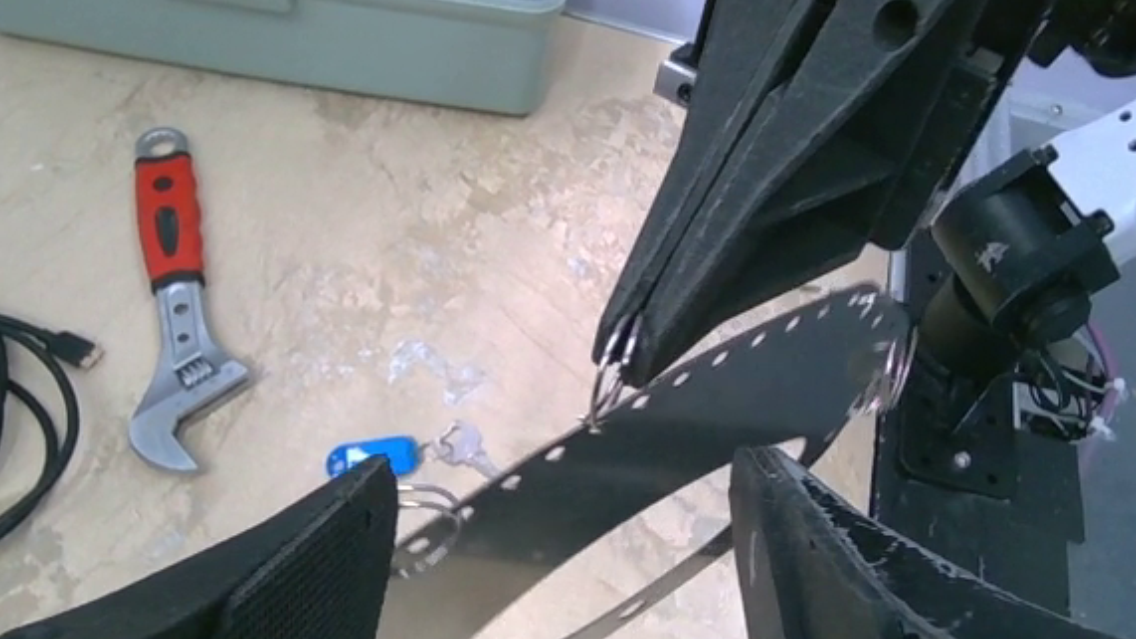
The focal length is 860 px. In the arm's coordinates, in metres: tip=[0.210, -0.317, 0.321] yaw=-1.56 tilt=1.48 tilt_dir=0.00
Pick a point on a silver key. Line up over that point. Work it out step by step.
Silver key: at (458, 448)
Going straight down, the gripper lands at: (568, 513)
Gap right in the image ~ -0.051 m
Gap up in the image ~ 0.159 m
Image right, in the arm's axes = (cos(yaw), sin(yaw)) = (cos(-1.56), sin(-1.56)) = (0.011, -1.000)
Image up, in the arm's axes = (-sin(yaw), cos(yaw)) = (1.000, 0.011)
Move = gap right * image right + gap up * image up = -0.051 * (0.011, -1.000) + 0.159 * (1.000, 0.011) = (0.158, 0.053) m
New position = tip + move = (0.210, -0.317) + (0.158, 0.053) = (0.368, -0.264) m
Length of the move = sqrt(0.158**2 + 0.053**2) = 0.167 m
Lined up to begin with (within 0.02 m)? 0.167 >= 0.02, so no
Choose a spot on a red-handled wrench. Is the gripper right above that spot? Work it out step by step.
Red-handled wrench: at (201, 375)
Going straight down, the gripper lands at: (568, 513)
Gap right in the image ~ -0.193 m
Gap up in the image ~ 0.185 m
Image right, in the arm's axes = (cos(yaw), sin(yaw)) = (cos(-1.56), sin(-1.56)) = (0.011, -1.000)
Image up, in the arm's axes = (-sin(yaw), cos(yaw)) = (1.000, 0.011)
Move = gap right * image right + gap up * image up = -0.193 * (0.011, -1.000) + 0.185 * (1.000, 0.011) = (0.183, 0.195) m
New position = tip + move = (0.210, -0.317) + (0.183, 0.195) = (0.393, -0.122) m
Length of the move = sqrt(0.183**2 + 0.195**2) = 0.267 m
Lined up (within 0.02 m)? 0.267 >= 0.02, so no
